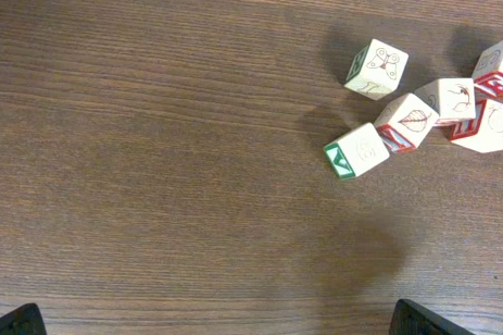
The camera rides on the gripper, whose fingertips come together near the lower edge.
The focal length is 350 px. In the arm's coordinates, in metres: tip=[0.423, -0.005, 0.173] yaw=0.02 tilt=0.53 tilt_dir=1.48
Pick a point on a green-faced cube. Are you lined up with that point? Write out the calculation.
Green-faced cube: at (357, 151)
Where the gripper would land: (204, 255)
Offset right in the image ≈ 0.111 m
Offset up in the image ≈ 0.078 m
Image right, in the arm's axes = (cos(yaw), sin(yaw)) = (cos(0.02), sin(0.02)) = (1.000, 0.020)
Image up, in the arm's axes = (-sin(yaw), cos(yaw)) = (-0.020, 1.000)
Move = offset right · image right + offset up · image up = 0.111 · (1.000, 0.020) + 0.078 · (-0.020, 1.000) = (0.109, 0.080) m
New position = tip + move = (0.423, -0.005) + (0.109, 0.080) = (0.532, 0.075) m
Length of the move = √(0.109² + 0.080²) = 0.135 m
Lined up (within 0.02 m)? 0.135 ≥ 0.02, so no
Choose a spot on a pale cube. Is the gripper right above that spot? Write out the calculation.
Pale cube: at (488, 134)
Where the gripper would land: (204, 255)
Offset right in the image ≈ 0.213 m
Offset up in the image ≈ 0.094 m
Image right, in the arm's axes = (cos(yaw), sin(yaw)) = (cos(0.02), sin(0.02)) = (1.000, 0.020)
Image up, in the arm's axes = (-sin(yaw), cos(yaw)) = (-0.020, 1.000)
Move = offset right · image right + offset up · image up = 0.213 · (1.000, 0.020) + 0.094 · (-0.020, 1.000) = (0.211, 0.098) m
New position = tip + move = (0.423, -0.005) + (0.211, 0.098) = (0.634, 0.093) m
Length of the move = √(0.211² + 0.098²) = 0.233 m
Lined up (within 0.02 m)? 0.233 ≥ 0.02, so no
